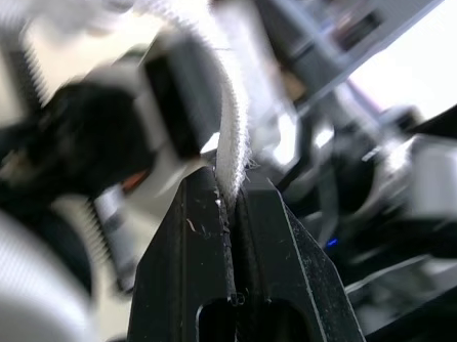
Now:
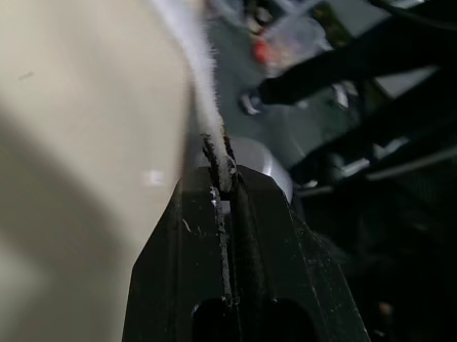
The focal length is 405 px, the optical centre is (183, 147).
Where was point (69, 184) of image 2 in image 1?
out of view
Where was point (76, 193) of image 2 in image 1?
out of view
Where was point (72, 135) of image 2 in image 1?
out of view
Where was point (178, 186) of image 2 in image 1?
on the gripper
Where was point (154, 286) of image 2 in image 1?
on the gripper
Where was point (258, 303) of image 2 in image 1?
on the gripper
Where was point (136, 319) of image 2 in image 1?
on the gripper
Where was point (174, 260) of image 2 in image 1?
on the gripper
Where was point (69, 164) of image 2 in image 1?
out of view
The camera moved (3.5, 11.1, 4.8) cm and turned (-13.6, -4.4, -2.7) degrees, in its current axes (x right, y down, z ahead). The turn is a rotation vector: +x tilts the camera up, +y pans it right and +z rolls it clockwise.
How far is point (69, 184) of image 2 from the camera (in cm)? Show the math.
In image 1: out of view, so can't triangulate
Depth by eye ≈ 13.9 cm
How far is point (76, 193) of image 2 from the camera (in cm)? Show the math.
In image 1: out of view, so can't triangulate
Depth by eye ≈ 13.9 cm
